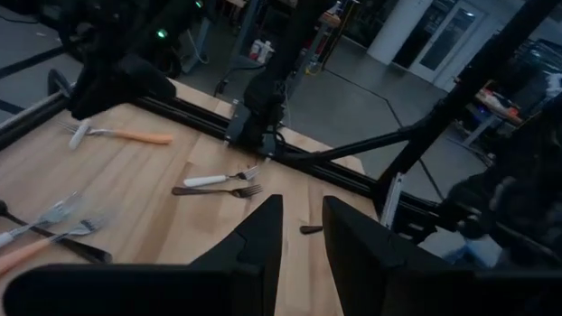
How far is pixel (61,67) from me, looking through this camera (cm)? Just the number.
206
Estimate the camera's range to pixel (421,49). I need it in cm. Just the number.
586
What distance is pixel (288,233) from the camera at (cm)? Just the number.
56
what is distance of pixel (319,292) to the camera
I need it in cm. Just the number.
49
Tell me how far into the scene pixel (88,152) sits, measured from the camera. I need it in cm. Just the number.
51
Next, the distance between pixel (319,292) and pixel (216,80). I need it in cm. Just the number.
263
Depth estimate for pixel (332,142), please. I need it in cm. Just the number.
289
What is the depth value of pixel (216,80) (cm)? Just the number.
284
